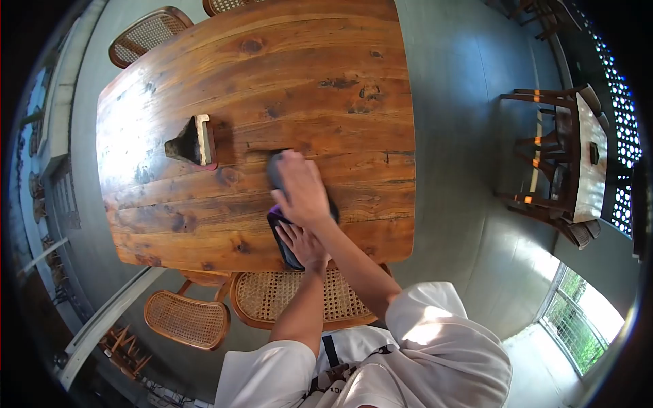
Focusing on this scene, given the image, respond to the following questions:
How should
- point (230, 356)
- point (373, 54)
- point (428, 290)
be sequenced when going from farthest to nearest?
point (373, 54) → point (428, 290) → point (230, 356)

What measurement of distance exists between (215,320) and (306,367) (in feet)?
2.131

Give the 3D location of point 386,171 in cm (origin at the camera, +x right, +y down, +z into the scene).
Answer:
(14.2, -8.7, 49.2)

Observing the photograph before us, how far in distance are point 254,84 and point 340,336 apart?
0.701 m

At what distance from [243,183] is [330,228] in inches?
9.57

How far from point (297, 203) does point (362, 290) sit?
0.768 ft

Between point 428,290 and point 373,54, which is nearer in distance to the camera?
point 428,290

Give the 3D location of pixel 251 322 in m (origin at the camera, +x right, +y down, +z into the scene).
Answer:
(-0.224, 0.335, 0.512)

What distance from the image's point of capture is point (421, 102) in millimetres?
1049

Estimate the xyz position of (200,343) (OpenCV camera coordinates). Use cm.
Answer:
(-50.6, 54.1, 57.6)

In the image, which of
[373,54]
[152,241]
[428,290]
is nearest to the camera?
[428,290]

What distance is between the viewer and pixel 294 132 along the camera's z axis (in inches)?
18.06

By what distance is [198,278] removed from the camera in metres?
0.890

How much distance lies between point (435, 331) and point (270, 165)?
462 mm

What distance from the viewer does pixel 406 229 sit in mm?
538

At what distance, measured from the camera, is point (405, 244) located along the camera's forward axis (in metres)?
0.553

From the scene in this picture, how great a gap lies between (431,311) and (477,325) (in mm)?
81

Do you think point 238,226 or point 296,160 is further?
point 238,226

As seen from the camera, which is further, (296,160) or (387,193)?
(387,193)

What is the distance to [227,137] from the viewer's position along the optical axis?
0.453m

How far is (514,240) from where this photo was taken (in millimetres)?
1361

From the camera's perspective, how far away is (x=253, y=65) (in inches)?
15.64

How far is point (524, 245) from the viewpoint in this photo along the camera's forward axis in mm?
1404
